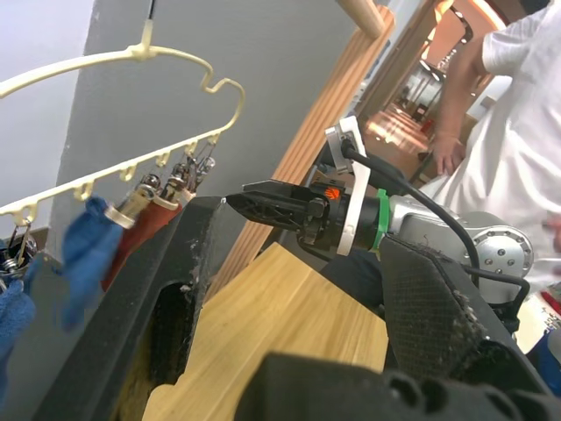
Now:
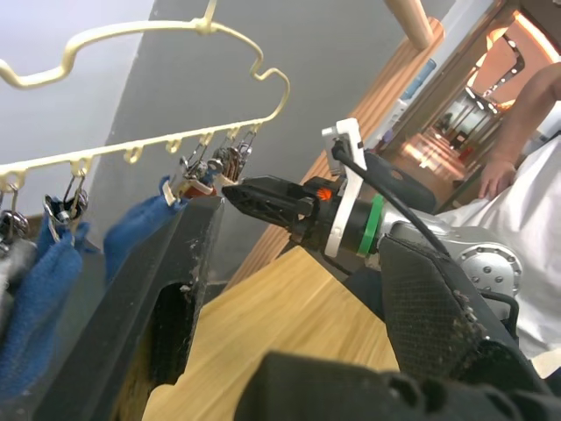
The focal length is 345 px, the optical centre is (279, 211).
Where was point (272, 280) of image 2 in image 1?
[252, 281]
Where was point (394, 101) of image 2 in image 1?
[353, 92]
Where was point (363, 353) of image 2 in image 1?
[350, 342]
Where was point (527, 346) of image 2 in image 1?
hidden
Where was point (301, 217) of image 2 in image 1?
moved
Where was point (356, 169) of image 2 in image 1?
moved
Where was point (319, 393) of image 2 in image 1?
on the gripper
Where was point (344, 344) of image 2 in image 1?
[331, 336]
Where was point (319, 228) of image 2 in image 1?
moved
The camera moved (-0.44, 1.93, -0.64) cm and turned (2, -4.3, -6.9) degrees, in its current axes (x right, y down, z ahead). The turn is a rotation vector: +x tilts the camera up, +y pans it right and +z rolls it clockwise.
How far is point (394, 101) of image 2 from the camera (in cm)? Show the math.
Same point in image 1: (353, 92)
Lens distortion: small
Without the rotation = (353, 92) rotated by (-2, 4.3, 6.9) degrees = (393, 114)
Parallax in y = 114 - 101 = 13 px
Pixels from centre = 114 - 211 = -97 px
Depth = (focal length · move down - pixels from centre · move ahead) / parallax = (345 · 1.93 - (-97) · (-0.64)) / 13 = (665.85 - 62.08) / 13 = 603.77 / 13 = 46.4 cm
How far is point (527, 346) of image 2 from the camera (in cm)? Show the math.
Same point in image 1: hidden, so can't triangulate
Depth ≈ 62.4 cm
